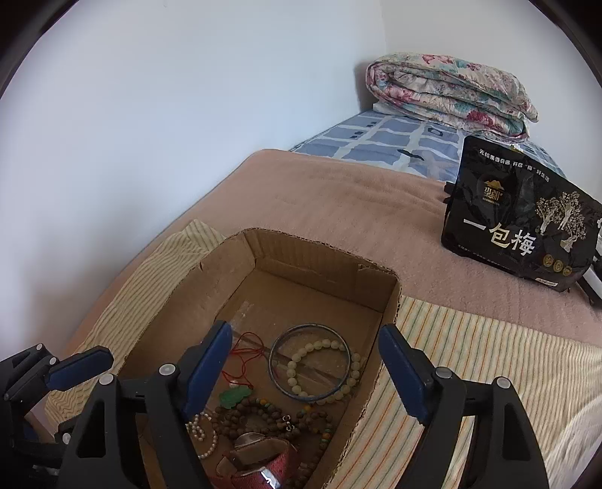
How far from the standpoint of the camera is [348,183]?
0.381 meters

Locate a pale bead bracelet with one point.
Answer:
(323, 370)

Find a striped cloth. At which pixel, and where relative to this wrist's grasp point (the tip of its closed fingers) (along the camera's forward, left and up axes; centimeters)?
[470, 357], offset (3.3, -15.6, -5.4)

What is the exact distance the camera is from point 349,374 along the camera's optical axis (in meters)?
0.173

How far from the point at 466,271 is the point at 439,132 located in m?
0.647

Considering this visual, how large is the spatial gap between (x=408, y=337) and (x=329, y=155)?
454 mm

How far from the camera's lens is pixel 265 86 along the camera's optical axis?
1.424 ft

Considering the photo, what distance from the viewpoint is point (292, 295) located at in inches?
9.26

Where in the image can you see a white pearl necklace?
[201,432]

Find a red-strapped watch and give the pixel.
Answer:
(263, 466)

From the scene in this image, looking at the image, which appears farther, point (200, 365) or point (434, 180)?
point (434, 180)

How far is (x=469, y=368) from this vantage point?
6.13 inches

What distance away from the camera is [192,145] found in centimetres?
36.5

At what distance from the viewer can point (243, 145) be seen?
1.532 ft

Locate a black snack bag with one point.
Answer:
(519, 222)

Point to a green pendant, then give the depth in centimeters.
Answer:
[235,396], 16.7 centimeters

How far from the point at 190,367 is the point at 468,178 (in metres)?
0.284

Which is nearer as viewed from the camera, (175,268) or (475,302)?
(475,302)

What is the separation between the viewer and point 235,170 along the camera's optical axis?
18.58 inches

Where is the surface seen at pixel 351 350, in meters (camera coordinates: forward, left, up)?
(0.188, -0.042, -0.077)

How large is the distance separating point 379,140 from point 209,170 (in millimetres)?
455

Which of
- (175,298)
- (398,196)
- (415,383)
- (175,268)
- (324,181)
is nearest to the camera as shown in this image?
(415,383)

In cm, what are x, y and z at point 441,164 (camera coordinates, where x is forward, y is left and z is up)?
(43.0, -32.0, 22.4)
